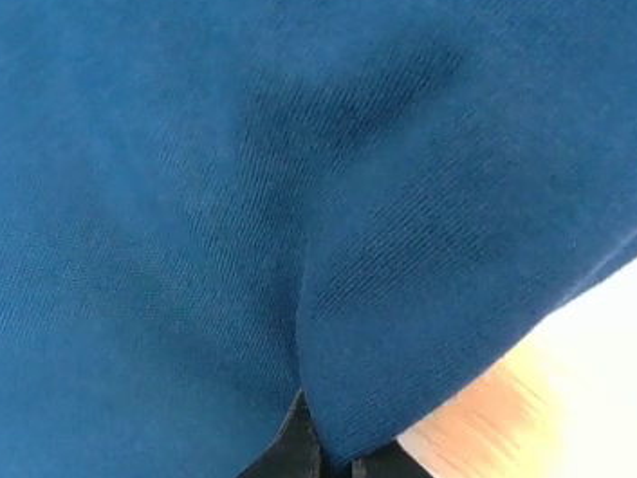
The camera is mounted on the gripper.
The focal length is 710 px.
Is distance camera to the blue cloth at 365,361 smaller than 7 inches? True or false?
True
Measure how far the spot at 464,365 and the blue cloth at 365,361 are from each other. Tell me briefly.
Roughly 0.7 inches.
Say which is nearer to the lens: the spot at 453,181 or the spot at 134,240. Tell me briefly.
Should be the spot at 453,181.
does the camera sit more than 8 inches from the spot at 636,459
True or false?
False
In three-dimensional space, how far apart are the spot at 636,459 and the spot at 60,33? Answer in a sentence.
They're about 5.8 inches apart.
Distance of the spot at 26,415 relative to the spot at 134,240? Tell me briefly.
Somewhere around 2.0 inches.
